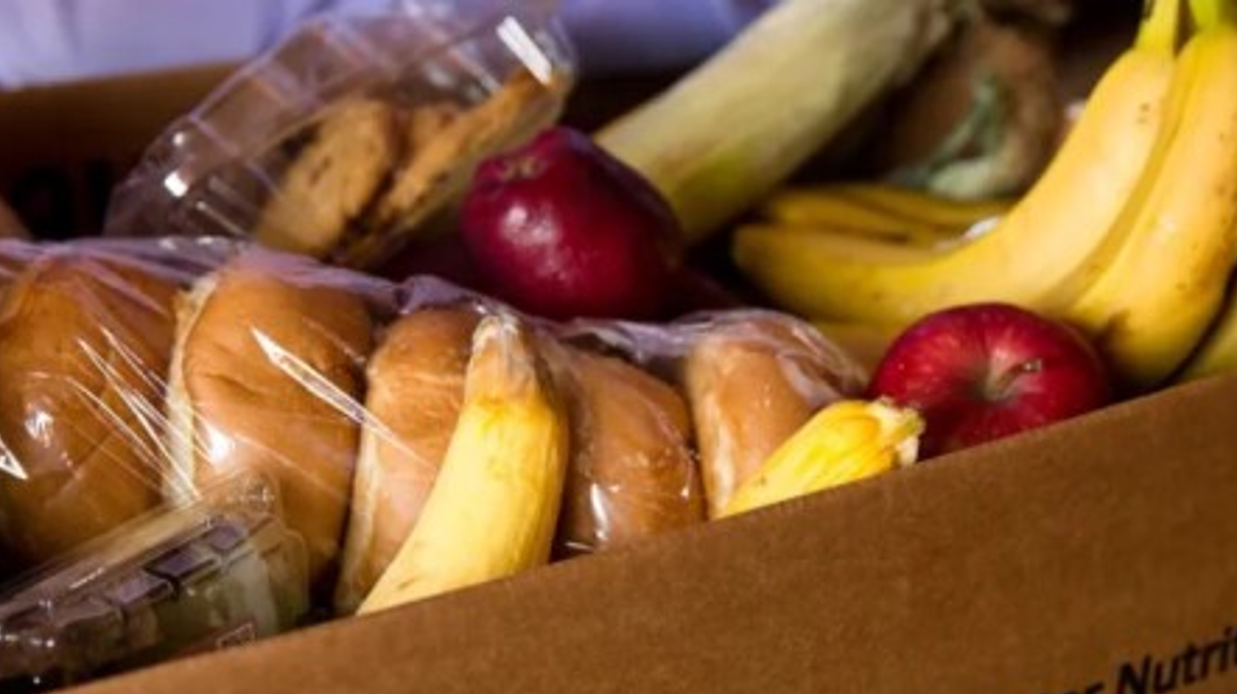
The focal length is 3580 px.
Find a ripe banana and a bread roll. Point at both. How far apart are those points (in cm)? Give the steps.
Ripe banana: at (488, 477), depth ≈ 101.4 cm
Bread roll: at (270, 398), depth ≈ 102.8 cm
Gap across the image ≈ 6.8 cm
Depth gap = 102.8 − 101.4 = 1.4 cm
Distance = √(gap across the image² + depth gap²) = √(6.8² + 1.4²) = 6.9 cm
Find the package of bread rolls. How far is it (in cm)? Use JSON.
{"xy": [303, 423], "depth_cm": 102.9}
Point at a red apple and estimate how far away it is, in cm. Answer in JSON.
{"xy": [989, 373], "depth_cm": 108.5}
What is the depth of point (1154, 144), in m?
1.15
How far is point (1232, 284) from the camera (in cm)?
116.6
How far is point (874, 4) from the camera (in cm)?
129.6
